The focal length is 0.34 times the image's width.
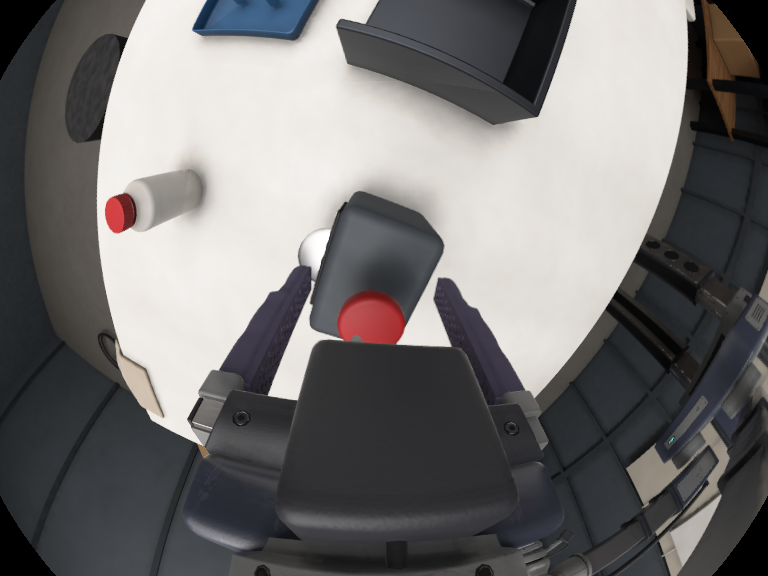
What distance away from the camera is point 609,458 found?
46.21 inches

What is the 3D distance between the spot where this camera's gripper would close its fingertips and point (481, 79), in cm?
20.6

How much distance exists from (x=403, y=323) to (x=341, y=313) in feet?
0.153

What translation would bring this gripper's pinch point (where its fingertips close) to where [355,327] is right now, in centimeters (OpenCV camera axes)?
(-1.5, 3.3, 2.6)

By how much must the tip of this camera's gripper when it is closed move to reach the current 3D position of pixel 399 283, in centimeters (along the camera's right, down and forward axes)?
(2.1, -0.1, 7.4)

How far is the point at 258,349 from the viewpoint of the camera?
88mm

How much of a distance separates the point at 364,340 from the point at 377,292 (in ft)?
0.129

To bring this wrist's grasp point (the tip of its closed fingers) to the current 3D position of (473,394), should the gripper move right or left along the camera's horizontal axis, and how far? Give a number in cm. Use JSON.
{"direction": "right", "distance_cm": 2.1}

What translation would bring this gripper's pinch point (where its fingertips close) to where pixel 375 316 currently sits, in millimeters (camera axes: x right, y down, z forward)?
(0, 24, 22)

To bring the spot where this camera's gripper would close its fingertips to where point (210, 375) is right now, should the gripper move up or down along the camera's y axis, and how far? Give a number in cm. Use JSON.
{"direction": "down", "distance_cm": 3.1}

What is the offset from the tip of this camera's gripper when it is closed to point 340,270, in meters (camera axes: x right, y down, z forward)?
(-0.033, -0.013, 0.066)

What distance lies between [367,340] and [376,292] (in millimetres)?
39

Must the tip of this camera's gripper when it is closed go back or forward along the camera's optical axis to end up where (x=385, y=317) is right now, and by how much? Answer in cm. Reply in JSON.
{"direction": "forward", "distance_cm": 2.2}

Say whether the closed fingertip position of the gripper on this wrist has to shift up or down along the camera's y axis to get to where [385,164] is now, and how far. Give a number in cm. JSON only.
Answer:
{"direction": "up", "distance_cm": 15.3}

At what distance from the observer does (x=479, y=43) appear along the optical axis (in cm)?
21.8

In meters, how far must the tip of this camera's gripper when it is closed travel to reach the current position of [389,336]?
0.052

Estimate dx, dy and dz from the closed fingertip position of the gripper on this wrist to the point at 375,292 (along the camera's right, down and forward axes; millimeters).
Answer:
(0, 6, 24)

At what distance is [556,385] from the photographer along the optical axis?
186.5cm

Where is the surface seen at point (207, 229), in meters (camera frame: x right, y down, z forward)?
(-0.270, -0.089, 0.333)

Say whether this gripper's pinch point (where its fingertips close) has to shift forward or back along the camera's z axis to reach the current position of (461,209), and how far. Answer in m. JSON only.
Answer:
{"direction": "forward", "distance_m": 0.170}
